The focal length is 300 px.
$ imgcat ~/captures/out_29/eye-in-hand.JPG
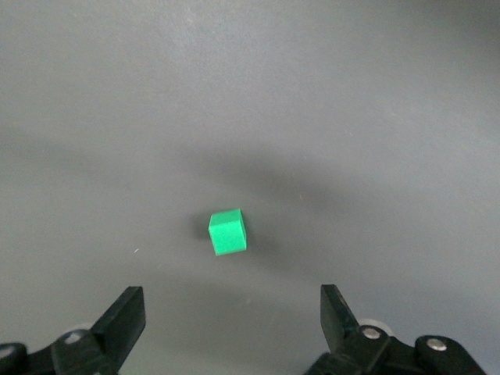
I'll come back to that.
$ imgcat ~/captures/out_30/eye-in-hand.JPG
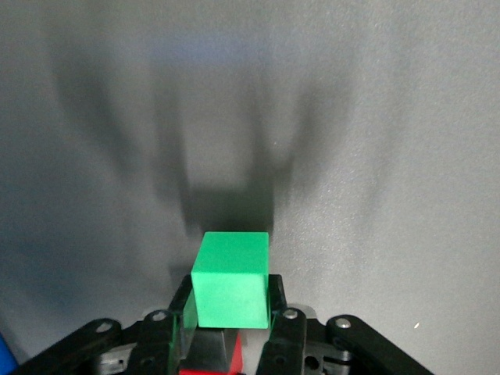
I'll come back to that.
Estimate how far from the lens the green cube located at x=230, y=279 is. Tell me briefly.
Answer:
13.8 cm or so.
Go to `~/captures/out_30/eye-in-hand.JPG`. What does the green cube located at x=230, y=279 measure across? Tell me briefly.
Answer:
Close to 3.5 cm.
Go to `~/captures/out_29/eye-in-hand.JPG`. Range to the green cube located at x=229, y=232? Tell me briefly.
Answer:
About 32.7 cm.
